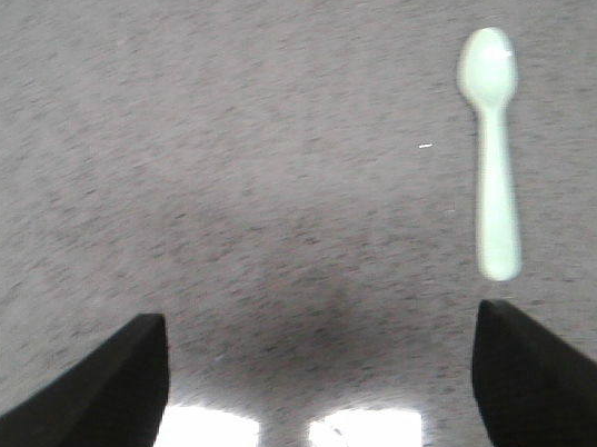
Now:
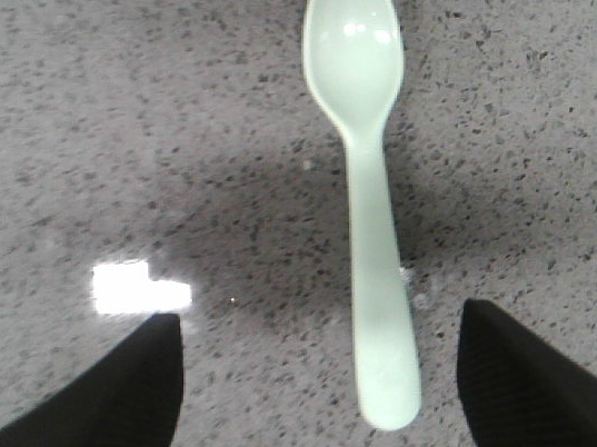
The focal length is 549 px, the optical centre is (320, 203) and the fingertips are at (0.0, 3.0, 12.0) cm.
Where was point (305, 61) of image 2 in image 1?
[460, 77]
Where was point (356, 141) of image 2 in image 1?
[488, 114]
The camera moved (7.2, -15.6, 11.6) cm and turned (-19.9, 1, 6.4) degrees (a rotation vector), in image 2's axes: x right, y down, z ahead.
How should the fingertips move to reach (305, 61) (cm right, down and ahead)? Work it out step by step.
In image 1: (460, 77)
Lens distortion: small
Without the rotation = (460, 77) rotated by (19.9, -1, -6.4) degrees = (443, -168)
Disparity in y = -168 - 61 = -229 px
Pixels from centre = -168 - 203 = -371 px
Depth = (focal length * move down - pixels from centre * move ahead) / disparity = (549 * (-15.6) - (-371) * 11.6) / (-229) = (-8564.4 - (-4303.6)) / (-229) = -4260.8 / (-229) = 18.6 cm
Right of the camera = (x - centre x) * depth / focal length = (305 - 320) * 18.6 / 549 = -0.5 cm
Down from the camera = (y - centre y) * depth / focal length = (61 - 203) * 18.6 / 549 = -4.8 cm
From the fingertips = (right, down, depth) - fingertips = (-0.5, -4.8, 18.6) - (0.0, 3.0, 12.0) = (-0.5, -7.8, 6.6) cm
Would closing now pinch that exact spot? no
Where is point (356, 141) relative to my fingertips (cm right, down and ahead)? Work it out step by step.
In image 1: (488, 114)
Lens distortion: small
Without the rotation = (488, 114) rotated by (19.9, -1, -6.4) degrees = (476, -123)
Disparity in y = -123 - 141 = -264 px
Pixels from centre = -123 - 203 = -326 px
Depth = (focal length * move down - pixels from centre * move ahead) / disparity = (549 * (-15.6) - (-326) * 11.6) / (-264) = (-8564.4 - (-3781.6)) / (-264) = -4782.8 / (-264) = 18.1 cm
Right of the camera = (x - centre x) * depth / focal length = (356 - 320) * 18.1 / 549 = 1.2 cm
Down from the camera = (y - centre y) * depth / focal length = (141 - 203) * 18.1 / 549 = -2.0 cm
From the fingertips = (right, down, depth) - fingertips = (1.2, -2.0, 18.1) - (0.0, 3.0, 12.0) = (1.2, -5.0, 6.1) cm
Would closing now pinch that exact spot? no
